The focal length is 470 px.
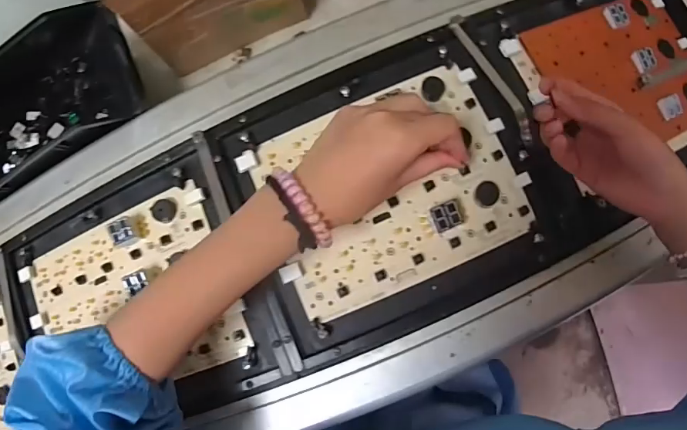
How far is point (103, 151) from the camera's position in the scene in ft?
1.377

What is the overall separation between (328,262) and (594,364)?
0.978 metres

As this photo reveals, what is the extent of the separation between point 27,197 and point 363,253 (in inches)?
14.09

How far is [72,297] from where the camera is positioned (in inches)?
16.21

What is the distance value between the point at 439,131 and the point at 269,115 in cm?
17.3

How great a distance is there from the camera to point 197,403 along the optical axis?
1.261ft

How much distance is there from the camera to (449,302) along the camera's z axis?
1.252 ft

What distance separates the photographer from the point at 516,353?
3.480 ft

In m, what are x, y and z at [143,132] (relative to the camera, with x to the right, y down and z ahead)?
(-0.190, -0.081, 0.419)

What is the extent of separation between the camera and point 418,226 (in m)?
0.398

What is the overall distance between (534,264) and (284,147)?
0.788 feet

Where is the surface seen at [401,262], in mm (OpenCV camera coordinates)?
(49, 39, 394)

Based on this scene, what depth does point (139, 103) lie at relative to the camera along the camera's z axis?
435 mm

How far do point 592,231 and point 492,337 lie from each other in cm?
12.9

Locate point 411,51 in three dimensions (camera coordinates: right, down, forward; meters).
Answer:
(0.065, -0.150, 0.417)

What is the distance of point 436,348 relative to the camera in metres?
0.371

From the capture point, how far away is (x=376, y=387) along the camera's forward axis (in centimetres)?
37.3
